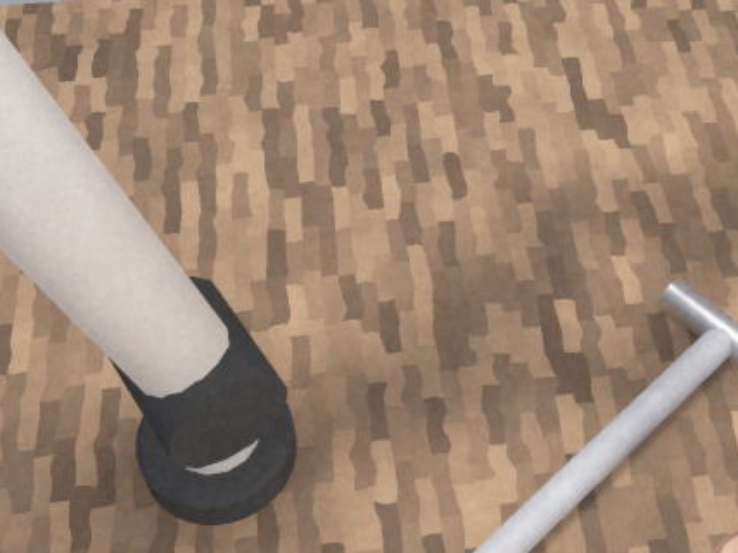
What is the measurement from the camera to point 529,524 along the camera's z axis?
78.0cm

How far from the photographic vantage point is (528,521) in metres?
0.782

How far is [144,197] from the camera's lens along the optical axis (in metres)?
0.989

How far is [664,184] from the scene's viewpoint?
977mm

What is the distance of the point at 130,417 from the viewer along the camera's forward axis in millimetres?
870

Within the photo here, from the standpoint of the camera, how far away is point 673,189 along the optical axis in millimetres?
973
